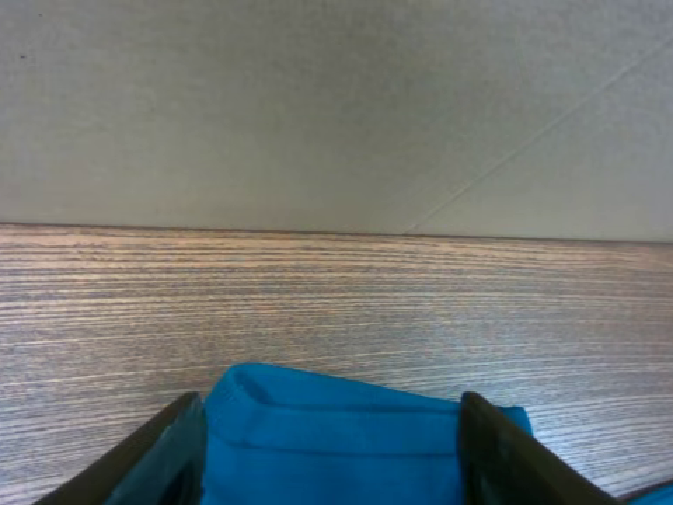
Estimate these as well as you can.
How far would my fingertips travel in a straight line to get to the blue fabric located at (321, 439)? Use inches. Answer: 4.1 inches
